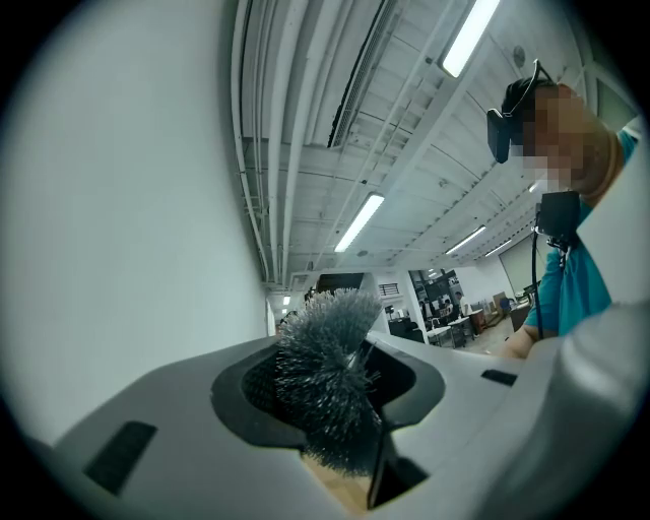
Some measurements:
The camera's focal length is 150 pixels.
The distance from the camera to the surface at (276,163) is 1.0 metres.
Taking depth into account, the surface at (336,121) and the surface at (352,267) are 3.3 metres apart.
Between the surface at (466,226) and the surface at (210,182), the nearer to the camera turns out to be the surface at (210,182).
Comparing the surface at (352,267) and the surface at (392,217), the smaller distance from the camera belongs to the surface at (392,217).
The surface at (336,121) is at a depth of 0.9 metres.
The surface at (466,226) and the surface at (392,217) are 2.5 metres apart.
